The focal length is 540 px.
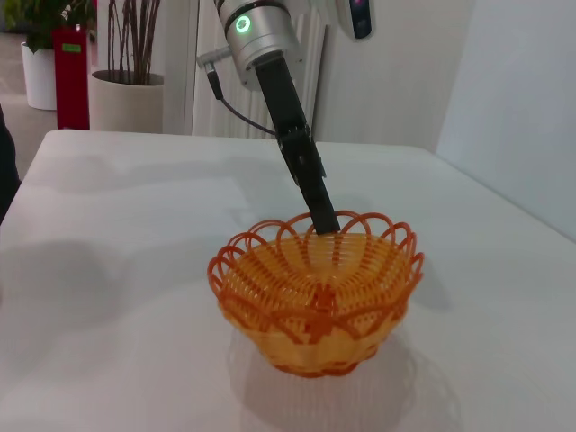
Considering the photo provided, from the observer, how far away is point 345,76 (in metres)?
1.580

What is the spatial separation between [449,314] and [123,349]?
0.260 m

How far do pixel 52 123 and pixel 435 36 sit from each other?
8.973 ft

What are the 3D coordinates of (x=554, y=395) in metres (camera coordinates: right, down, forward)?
(0.179, 0.123, 0.377)

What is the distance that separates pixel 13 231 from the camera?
497 millimetres

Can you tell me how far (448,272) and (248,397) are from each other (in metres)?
0.266

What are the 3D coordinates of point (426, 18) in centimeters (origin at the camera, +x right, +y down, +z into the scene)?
(27.0, -40.5, 112.1)

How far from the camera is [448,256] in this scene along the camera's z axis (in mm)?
563

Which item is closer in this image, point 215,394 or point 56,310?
point 215,394

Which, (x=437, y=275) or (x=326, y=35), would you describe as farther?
(x=326, y=35)

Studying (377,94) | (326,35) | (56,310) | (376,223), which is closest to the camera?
(56,310)

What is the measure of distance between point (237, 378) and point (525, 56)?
0.603 meters

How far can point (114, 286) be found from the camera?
435mm

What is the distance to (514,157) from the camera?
74.7 centimetres

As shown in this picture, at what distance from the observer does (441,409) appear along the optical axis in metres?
0.351

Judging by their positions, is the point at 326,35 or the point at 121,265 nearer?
the point at 121,265

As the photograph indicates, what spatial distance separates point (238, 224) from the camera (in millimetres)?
572

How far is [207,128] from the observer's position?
1967 mm

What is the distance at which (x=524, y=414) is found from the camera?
356mm

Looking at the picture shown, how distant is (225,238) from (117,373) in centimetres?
21.1

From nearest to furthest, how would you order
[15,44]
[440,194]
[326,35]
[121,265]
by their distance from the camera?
[121,265]
[440,194]
[326,35]
[15,44]

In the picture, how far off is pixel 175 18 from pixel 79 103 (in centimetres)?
149.5

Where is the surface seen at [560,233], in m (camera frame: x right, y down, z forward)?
(0.320, 0.020, 0.662)
